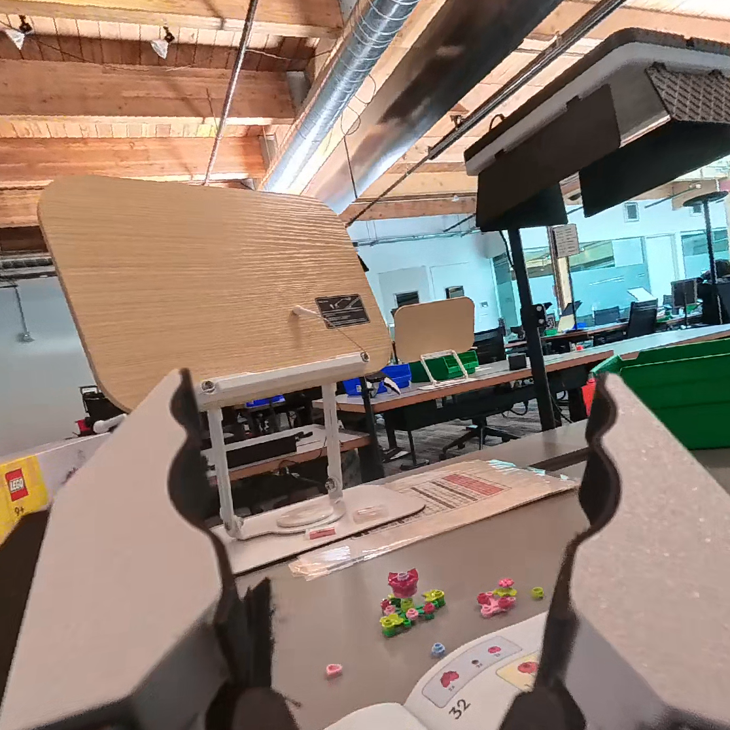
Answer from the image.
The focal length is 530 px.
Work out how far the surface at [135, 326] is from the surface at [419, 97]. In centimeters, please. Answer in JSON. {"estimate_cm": 373.7}
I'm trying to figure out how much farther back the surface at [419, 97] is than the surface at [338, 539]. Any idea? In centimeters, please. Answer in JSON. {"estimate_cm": 325.0}
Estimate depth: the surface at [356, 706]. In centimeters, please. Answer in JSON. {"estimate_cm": 24.6}
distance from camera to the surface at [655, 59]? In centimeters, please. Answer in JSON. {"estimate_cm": 54.7}
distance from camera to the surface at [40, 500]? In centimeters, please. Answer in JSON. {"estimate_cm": 40.3}
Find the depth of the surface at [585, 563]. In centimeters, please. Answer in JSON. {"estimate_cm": 7.3}
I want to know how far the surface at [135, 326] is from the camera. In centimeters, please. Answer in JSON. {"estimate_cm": 47.5}
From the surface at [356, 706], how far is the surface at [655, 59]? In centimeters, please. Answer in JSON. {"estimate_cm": 63.2}
